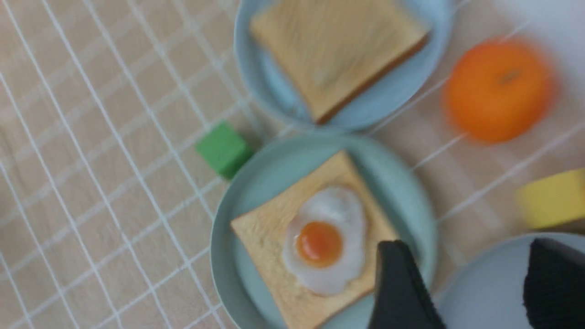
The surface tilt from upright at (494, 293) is 87°.
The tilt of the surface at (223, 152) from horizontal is 2°.
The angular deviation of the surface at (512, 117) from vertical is 43°.
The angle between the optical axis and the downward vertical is 15°.
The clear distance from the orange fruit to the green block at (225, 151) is 164 mm.
